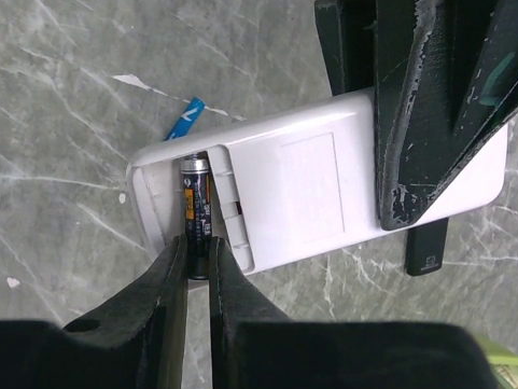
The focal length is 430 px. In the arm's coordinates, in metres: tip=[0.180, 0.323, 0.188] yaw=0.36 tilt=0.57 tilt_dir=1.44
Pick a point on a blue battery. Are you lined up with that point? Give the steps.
Blue battery: pixel (197, 106)
Going straight down, the gripper lands at: (198, 247)
Offset right in the image ≈ 0.042 m
Offset up in the image ≈ 0.020 m
Image right, in the arm's axes = (cos(yaw), sin(yaw)) = (cos(0.36), sin(0.36)) = (0.936, 0.352)
Image up, in the arm's axes = (-sin(yaw), cos(yaw)) = (-0.352, 0.936)
Move = offset right * image right + offset up * image up = 0.042 * (0.936, 0.352) + 0.020 * (-0.352, 0.936) = (0.032, 0.034) m
New position = tip + move = (0.180, 0.323) + (0.032, 0.034) = (0.212, 0.357) m
Distance to move = sqrt(0.032^2 + 0.034^2) = 0.047 m
Lined up (within 0.02 m)? 0.047 >= 0.02, so no
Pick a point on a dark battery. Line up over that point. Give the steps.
Dark battery: pixel (195, 169)
Going straight down, the gripper lands at: (198, 247)
Offset right in the image ≈ -0.001 m
Offset up in the image ≈ 0.029 m
Image right, in the arm's axes = (cos(yaw), sin(yaw)) = (cos(0.36), sin(0.36)) = (0.936, 0.352)
Image up, in the arm's axes = (-sin(yaw), cos(yaw)) = (-0.352, 0.936)
Move = offset right * image right + offset up * image up = -0.001 * (0.936, 0.352) + 0.029 * (-0.352, 0.936) = (-0.011, 0.027) m
New position = tip + move = (0.180, 0.323) + (-0.011, 0.027) = (0.169, 0.350) m
Distance to move = sqrt((-0.011)^2 + 0.027^2) = 0.029 m
Lined up already (within 0.02 m)? 0.029 >= 0.02, so no
